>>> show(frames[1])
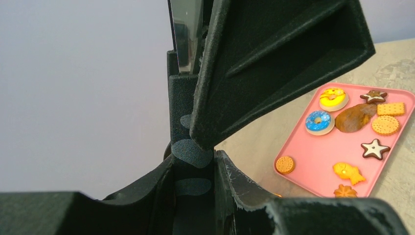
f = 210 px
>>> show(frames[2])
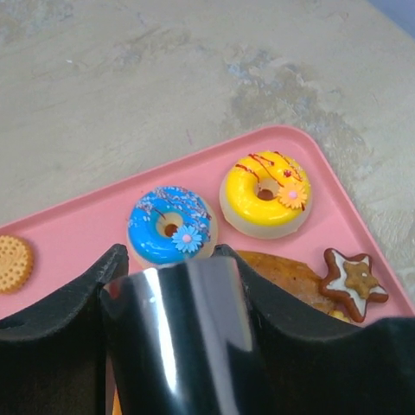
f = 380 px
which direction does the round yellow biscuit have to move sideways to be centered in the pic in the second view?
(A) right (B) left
A
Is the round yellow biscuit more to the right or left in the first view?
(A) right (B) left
A
